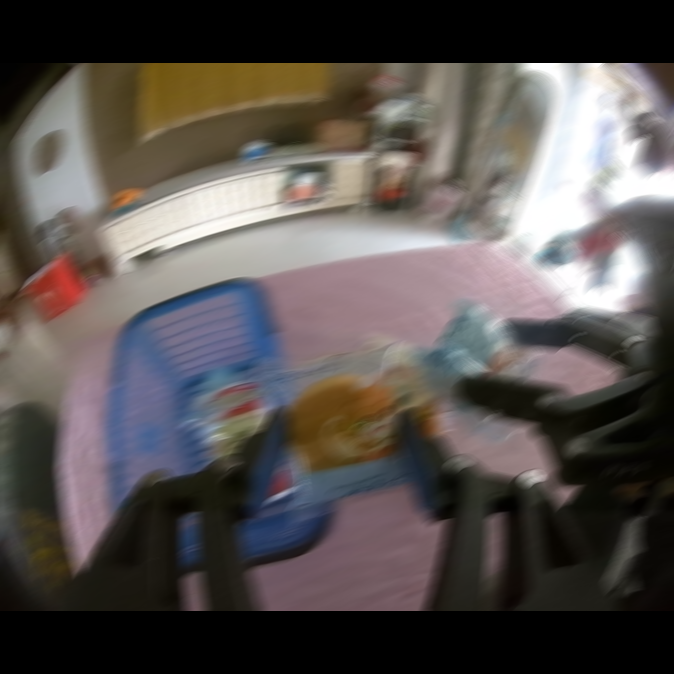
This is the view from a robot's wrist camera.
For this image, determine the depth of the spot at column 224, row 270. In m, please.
1.151 m
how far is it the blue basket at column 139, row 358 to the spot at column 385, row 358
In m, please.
0.273 m
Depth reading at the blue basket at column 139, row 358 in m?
0.232 m
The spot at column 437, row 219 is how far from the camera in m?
1.550 m
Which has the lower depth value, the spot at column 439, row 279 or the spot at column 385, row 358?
The spot at column 385, row 358
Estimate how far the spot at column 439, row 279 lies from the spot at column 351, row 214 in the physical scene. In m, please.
1.262 m
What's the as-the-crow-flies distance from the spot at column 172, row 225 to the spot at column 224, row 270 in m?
0.472 m
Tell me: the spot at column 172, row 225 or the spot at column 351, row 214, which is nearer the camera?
The spot at column 172, row 225
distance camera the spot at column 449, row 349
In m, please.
0.133 m
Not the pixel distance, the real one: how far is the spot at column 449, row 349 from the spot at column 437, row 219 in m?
1.774 m
